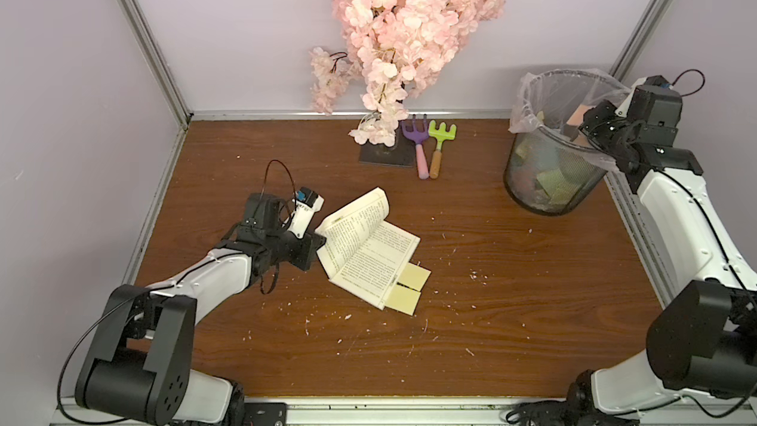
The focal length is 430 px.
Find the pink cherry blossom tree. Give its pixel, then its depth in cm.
(396, 4), 67.4 cm
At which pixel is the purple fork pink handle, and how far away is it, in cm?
(416, 135), 118.4 cm
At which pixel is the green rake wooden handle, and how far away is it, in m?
(440, 133), 1.196 m
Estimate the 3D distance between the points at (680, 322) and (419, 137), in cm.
78.4
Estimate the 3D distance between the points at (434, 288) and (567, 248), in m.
0.327
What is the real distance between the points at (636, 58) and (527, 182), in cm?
45.1
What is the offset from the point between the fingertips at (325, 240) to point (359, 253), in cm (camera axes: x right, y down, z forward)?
7.2, 3.6, 3.5
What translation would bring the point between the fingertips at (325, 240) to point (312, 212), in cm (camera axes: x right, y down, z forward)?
-1.7, -7.0, -7.8
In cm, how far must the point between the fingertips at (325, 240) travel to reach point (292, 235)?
11.6
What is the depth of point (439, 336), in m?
0.851
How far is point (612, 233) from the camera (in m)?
0.994
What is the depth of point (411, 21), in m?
0.636
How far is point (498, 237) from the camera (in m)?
0.995
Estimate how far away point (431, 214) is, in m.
1.022
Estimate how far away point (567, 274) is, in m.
0.920
